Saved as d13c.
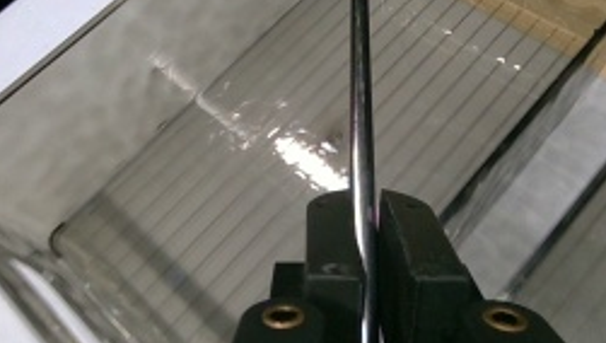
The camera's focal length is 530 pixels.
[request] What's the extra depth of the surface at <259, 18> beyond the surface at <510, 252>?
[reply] 0.063 meters
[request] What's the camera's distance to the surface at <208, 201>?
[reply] 0.246 meters
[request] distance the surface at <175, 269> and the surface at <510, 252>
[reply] 0.145 meters
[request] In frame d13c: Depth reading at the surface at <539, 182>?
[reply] 0.224 meters
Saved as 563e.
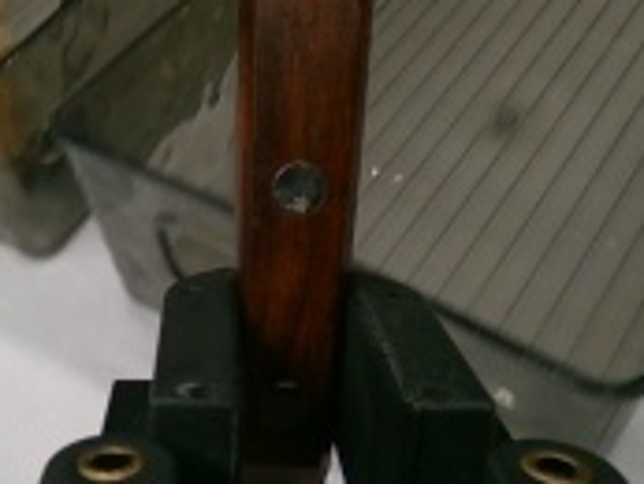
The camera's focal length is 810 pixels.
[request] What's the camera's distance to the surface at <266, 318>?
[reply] 0.092 meters
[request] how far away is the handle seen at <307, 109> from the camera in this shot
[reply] 0.085 meters
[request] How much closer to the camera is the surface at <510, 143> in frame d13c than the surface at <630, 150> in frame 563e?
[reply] 0.131 meters
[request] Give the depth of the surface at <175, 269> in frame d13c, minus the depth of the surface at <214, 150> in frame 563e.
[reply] -0.044 meters
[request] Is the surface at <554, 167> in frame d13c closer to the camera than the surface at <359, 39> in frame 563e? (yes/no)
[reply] No
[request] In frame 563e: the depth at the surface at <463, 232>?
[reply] 0.269 meters
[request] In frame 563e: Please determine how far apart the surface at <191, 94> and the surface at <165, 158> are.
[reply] 0.022 meters
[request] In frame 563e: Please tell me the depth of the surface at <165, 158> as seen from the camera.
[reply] 0.254 meters
